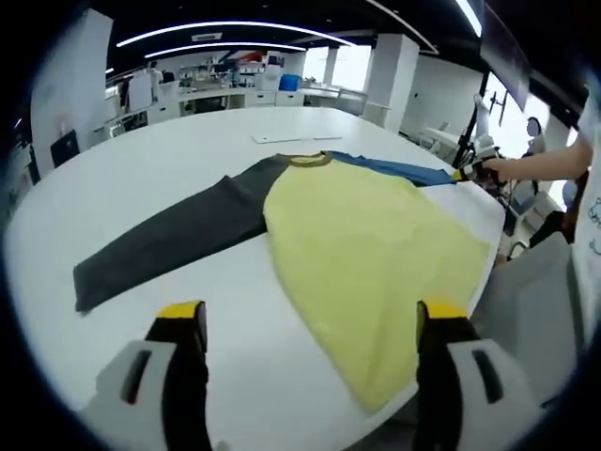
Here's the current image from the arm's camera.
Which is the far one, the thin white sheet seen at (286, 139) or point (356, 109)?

point (356, 109)

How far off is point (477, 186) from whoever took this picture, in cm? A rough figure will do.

58

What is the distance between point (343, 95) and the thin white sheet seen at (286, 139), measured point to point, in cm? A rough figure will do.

258

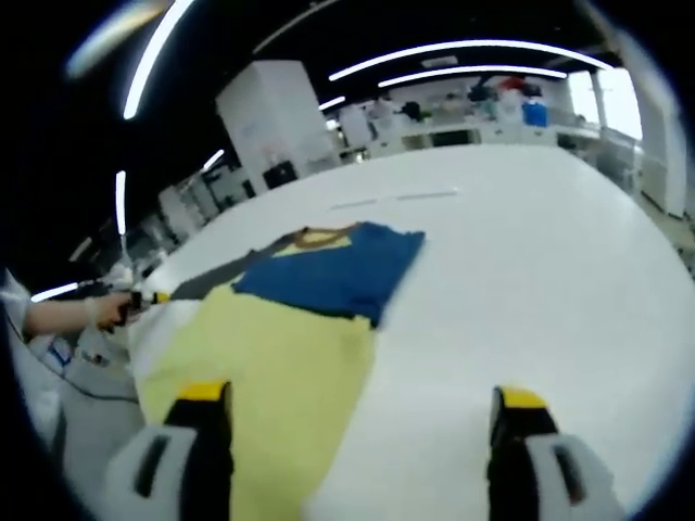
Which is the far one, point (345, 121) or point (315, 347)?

point (345, 121)

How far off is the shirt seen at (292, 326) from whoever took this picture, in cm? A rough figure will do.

23

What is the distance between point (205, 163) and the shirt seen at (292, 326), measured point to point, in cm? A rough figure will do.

617

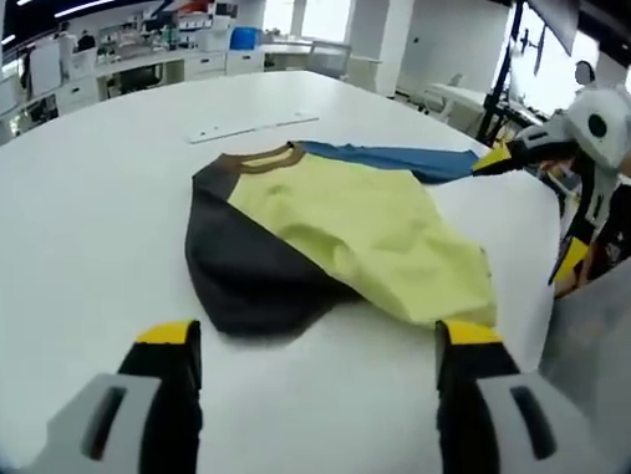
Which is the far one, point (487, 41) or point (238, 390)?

point (487, 41)

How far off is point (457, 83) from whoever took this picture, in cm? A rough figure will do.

248

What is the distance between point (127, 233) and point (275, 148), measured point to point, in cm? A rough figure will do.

27

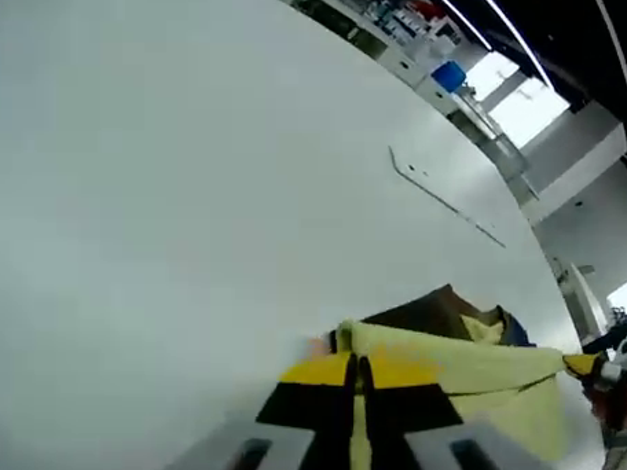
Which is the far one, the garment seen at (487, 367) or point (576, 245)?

point (576, 245)

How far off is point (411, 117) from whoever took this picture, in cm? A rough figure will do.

57

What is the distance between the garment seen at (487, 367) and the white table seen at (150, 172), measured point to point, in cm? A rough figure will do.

28

